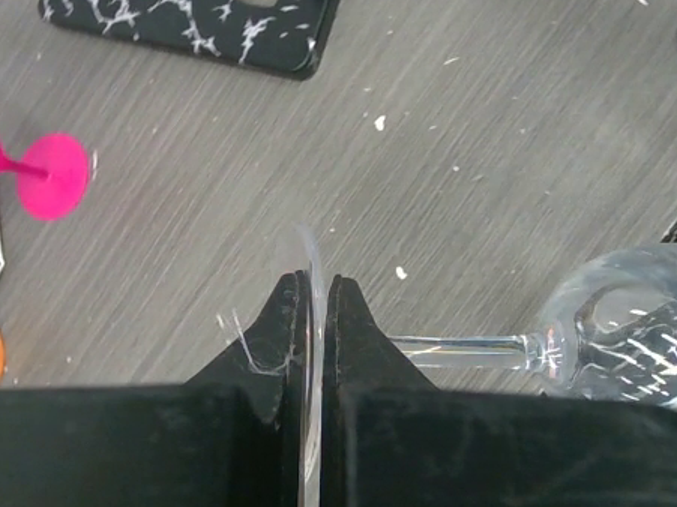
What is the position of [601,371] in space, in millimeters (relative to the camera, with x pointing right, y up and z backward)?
(75, -33, -170)

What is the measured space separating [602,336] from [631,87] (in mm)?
260

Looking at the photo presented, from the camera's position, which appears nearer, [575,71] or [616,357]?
[616,357]

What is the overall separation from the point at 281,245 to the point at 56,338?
0.680 feet

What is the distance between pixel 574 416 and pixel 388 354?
61 mm

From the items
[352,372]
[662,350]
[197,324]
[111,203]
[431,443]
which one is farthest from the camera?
[111,203]

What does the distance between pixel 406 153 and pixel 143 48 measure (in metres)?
0.240

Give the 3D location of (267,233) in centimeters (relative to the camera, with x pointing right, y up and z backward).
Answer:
(-5.2, 1.5, -42.9)

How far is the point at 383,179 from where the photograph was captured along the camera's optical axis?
409 mm

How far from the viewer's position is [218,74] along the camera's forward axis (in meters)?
0.452

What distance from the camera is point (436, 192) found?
39.8 centimetres

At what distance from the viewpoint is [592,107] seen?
14.78 inches

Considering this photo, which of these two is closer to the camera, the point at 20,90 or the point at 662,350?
the point at 662,350

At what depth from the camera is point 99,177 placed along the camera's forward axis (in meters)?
0.473

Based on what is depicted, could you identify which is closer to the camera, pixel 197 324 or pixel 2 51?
pixel 197 324

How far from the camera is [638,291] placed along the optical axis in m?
0.178

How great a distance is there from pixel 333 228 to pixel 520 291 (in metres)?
0.131

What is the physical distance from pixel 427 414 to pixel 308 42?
0.412m

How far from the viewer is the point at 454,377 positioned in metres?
0.386

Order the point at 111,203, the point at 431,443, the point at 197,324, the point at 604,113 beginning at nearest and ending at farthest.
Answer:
the point at 431,443
the point at 604,113
the point at 197,324
the point at 111,203

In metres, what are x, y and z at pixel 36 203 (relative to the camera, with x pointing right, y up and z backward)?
(-0.256, 0.043, -0.487)

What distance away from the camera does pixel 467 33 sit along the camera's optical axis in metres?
0.401

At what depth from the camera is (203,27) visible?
437 mm
